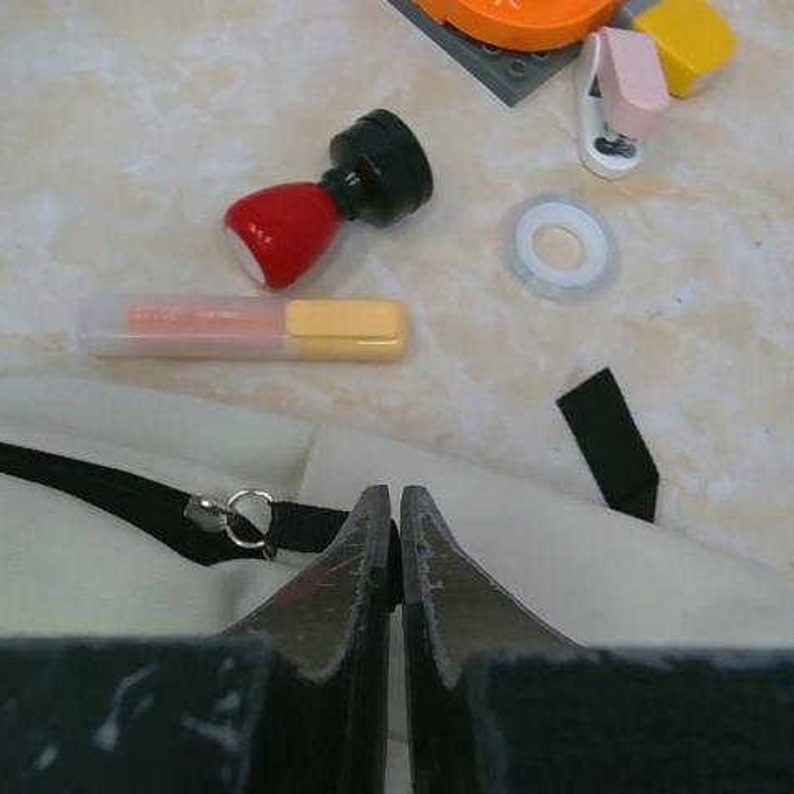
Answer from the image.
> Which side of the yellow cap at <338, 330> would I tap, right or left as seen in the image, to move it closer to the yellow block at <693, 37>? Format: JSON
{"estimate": "left"}
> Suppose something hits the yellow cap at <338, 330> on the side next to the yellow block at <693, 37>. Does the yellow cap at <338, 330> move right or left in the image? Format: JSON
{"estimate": "left"}
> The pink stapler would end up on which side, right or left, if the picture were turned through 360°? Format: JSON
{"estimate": "right"}
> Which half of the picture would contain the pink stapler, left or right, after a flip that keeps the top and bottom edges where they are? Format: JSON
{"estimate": "left"}
